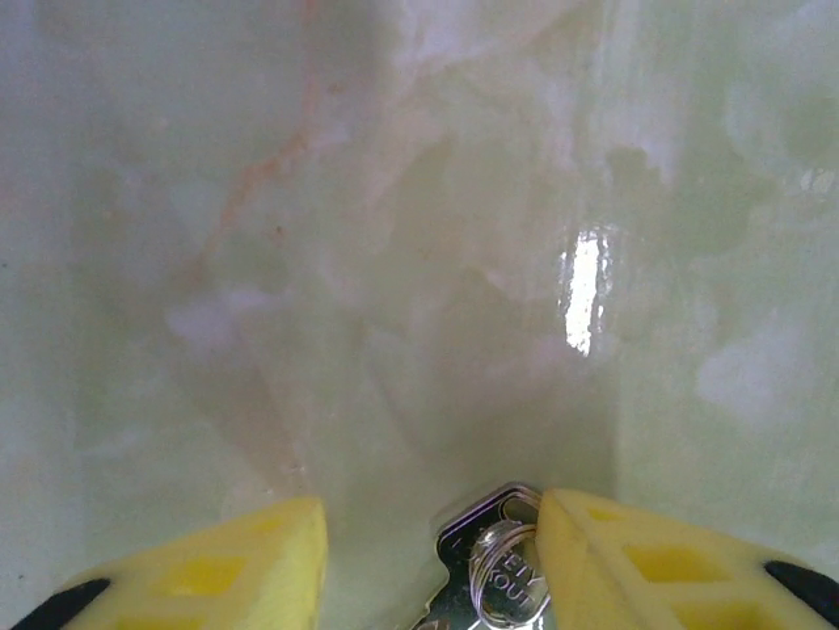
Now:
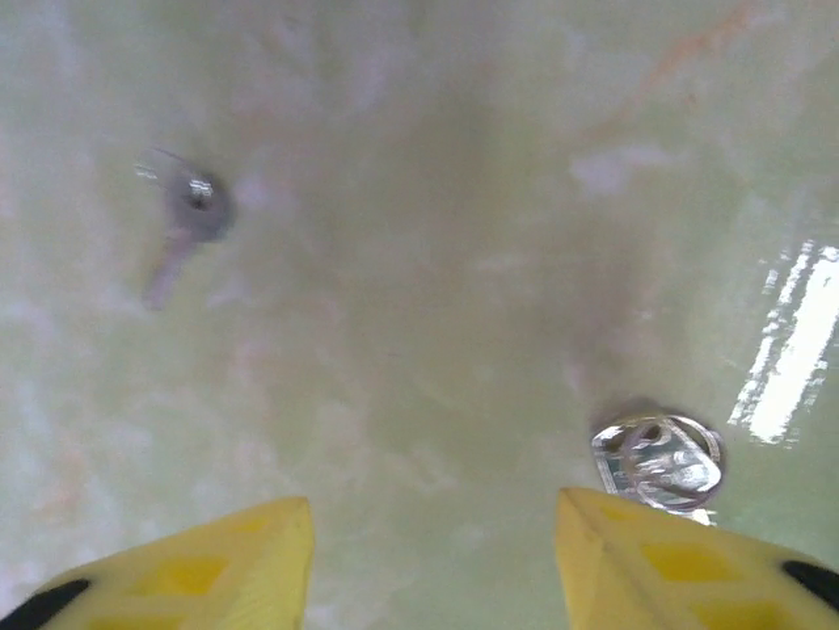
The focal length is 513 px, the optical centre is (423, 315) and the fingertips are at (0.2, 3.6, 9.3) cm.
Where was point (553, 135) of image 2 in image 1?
[136, 288]
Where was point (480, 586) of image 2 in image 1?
out of view
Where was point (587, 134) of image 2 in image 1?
[176, 282]
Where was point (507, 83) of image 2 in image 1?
[61, 232]
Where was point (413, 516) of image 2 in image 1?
out of view
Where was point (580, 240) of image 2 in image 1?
[203, 402]
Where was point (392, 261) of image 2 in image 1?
out of view
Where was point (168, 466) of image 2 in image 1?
out of view
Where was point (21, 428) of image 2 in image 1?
out of view
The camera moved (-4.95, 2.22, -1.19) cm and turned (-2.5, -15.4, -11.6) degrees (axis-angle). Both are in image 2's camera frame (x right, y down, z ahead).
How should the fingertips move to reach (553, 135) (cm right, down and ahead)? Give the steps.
In image 1: (136, 288)
Lens distortion: small
Without the rotation = (136, 288) rotated by (2.5, 15.4, 11.6) degrees = (307, 231)
Parallax in x = 307 - 553 = -246 px
Pixels from centre = 307 - 423 = -116 px
Depth = (focal length * move right - pixels from centre * move ahead) / parallax = (513 * (-4.95) - (-116) * (-1.19)) / (-246) = (-2539.35 - 138.04) / (-246) = -2677.39 / (-246) = 10.9 cm
Right of the camera = (x - centre x) * depth / focal length = (553 - 423) * 10.9 / 513 = 2.8 cm
Down from the camera = (y - centre y) * depth / focal length = (135 - 315) * 10.9 / 513 = -3.8 cm
From the fingertips = (right, down, depth) - fingertips = (2.8, -3.8, 10.9) - (0.2, 3.6, 9.3) = (2.6, -7.4, 1.6) cm
Between the fingers? no
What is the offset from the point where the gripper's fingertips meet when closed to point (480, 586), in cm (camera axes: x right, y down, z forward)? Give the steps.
In image 1: out of view, so can't triangulate
Depth by eye: about 13.7 cm
Right of the camera = (x - centre x) * depth / focal length = (480 - 423) * 13.7 / 513 = 1.5 cm
Down from the camera = (y - centre y) * depth / focal length = (586 - 315) * 13.7 / 513 = 7.2 cm
From the fingertips = (right, down, depth) - fingertips = (1.5, 7.2, 13.7) - (0.2, 3.6, 9.3) = (1.3, 3.6, 4.4) cm
Between the fingers? no
